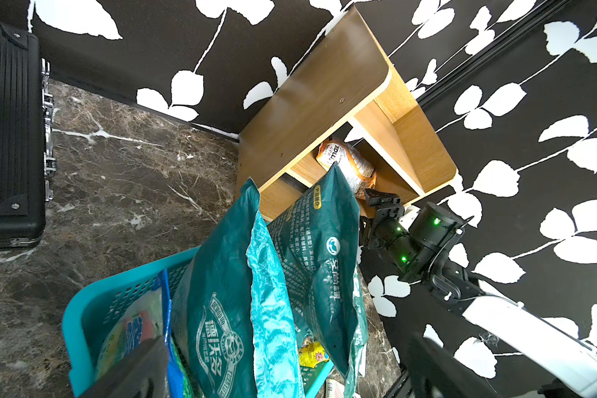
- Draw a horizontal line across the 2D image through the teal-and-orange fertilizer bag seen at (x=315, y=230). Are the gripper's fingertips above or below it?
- below
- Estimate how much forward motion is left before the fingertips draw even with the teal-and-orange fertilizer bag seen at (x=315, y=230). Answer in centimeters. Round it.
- 17 cm
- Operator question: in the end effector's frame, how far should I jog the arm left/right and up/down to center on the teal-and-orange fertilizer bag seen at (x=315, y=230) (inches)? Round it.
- right by 1 in, then down by 2 in
